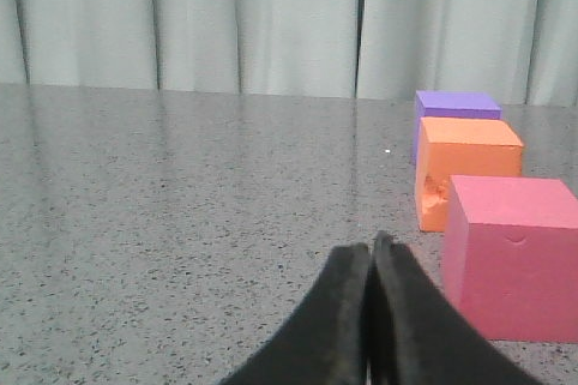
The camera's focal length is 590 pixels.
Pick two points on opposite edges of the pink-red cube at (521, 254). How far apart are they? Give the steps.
True size ≈ 8.2 cm
Endpoints: (517, 340), (526, 177)
Apparent size = √((526 − 517)² + (340 − 177)²) = 163 px
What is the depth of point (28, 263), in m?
0.323
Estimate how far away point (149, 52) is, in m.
0.703
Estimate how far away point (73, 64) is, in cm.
71.1
